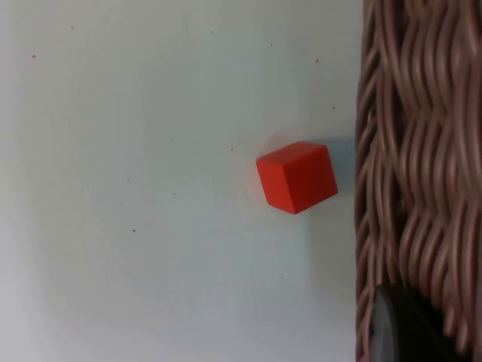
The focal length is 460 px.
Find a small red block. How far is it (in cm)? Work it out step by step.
Location: (297, 175)
Opposite edges: (263, 187), (332, 167)
Span in the image = sqrt((332 - 263)**2 + (187 - 167)**2) = 72 px
Real span ~ 3.9 cm
Depth = focal length * real span / span in the image = 460 * 3.9 / 72 = 24.9 cm
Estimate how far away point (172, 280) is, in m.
0.25
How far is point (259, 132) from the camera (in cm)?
25.6
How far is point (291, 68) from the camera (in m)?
0.26
